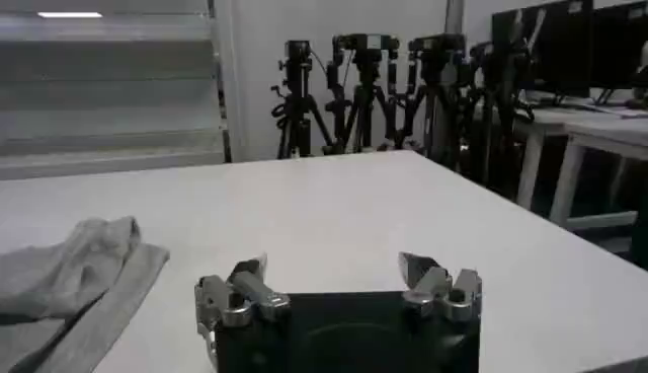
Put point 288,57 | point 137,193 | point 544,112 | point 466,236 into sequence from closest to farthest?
point 466,236 < point 137,193 < point 288,57 < point 544,112

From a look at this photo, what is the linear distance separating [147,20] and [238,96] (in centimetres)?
41.9

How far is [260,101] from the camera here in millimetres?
1529

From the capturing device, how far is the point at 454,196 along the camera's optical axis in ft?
1.73

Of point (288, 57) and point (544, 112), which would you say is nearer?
point (288, 57)

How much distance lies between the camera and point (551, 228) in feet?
1.38

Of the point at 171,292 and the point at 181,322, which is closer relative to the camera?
the point at 181,322

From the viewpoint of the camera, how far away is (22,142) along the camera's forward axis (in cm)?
120.8

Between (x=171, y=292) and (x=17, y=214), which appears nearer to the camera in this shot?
(x=171, y=292)

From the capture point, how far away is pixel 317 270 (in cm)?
34.5

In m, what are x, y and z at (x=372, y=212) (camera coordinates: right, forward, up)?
(0.062, 0.475, -0.027)

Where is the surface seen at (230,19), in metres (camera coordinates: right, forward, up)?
(-0.381, 1.297, 0.672)

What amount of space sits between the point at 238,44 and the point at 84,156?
75.3 centimetres

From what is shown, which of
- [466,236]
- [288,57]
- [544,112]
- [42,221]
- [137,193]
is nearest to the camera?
[466,236]

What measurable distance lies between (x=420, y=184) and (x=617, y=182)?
6.129ft

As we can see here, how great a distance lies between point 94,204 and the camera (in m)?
0.52

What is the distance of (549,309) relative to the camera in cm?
28.4

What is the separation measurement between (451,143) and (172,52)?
1.13 m

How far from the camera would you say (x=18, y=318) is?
0.795ft

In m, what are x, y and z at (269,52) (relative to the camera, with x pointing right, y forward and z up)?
(-0.259, 1.485, 0.623)

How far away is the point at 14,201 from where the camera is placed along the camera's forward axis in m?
0.54

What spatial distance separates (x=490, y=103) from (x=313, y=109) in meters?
0.69

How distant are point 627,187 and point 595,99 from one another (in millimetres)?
588
